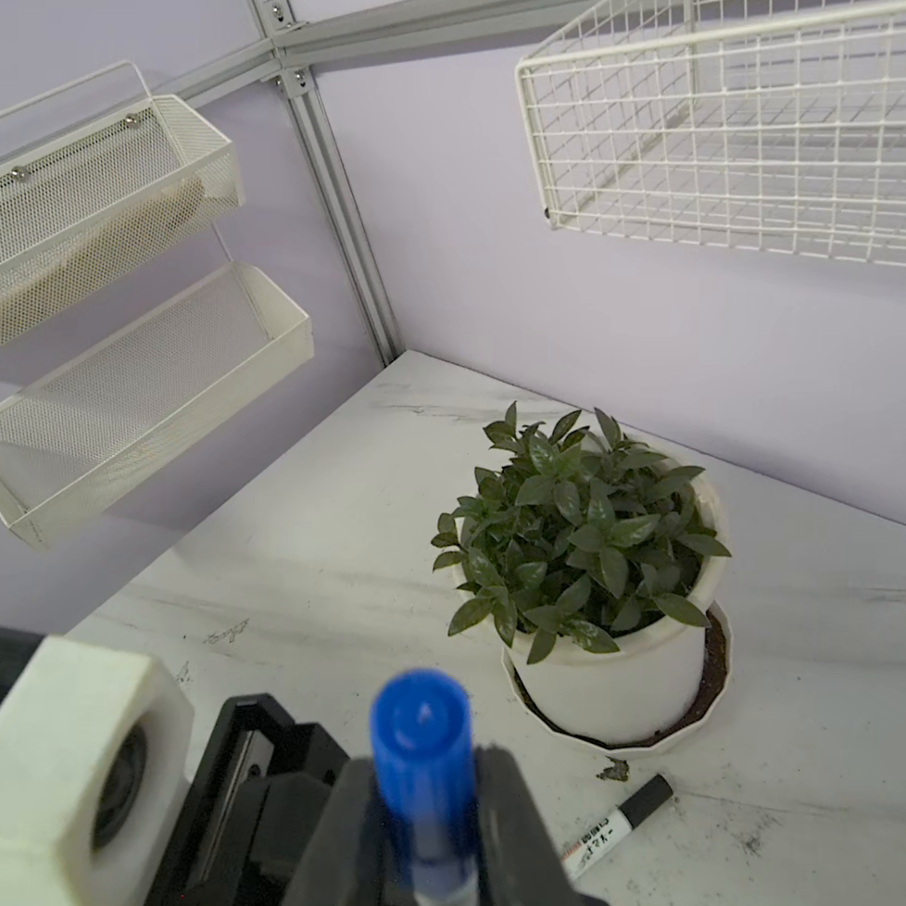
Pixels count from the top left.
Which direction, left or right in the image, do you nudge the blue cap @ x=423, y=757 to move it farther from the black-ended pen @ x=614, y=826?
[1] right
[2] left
[2]
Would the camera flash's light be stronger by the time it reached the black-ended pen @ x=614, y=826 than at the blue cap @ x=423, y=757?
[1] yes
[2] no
[2]
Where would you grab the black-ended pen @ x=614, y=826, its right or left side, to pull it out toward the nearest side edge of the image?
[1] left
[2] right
[2]
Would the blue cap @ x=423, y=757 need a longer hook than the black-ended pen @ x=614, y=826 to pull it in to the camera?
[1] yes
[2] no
[2]
